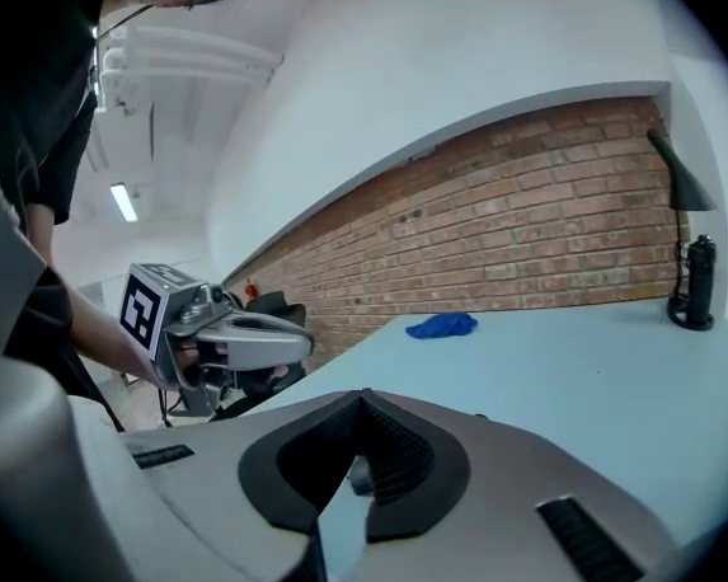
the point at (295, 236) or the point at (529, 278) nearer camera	point at (529, 278)
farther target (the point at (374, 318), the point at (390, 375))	point at (374, 318)
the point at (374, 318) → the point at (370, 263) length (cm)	30.0
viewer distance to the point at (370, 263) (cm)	97.4
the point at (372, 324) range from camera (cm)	106.0
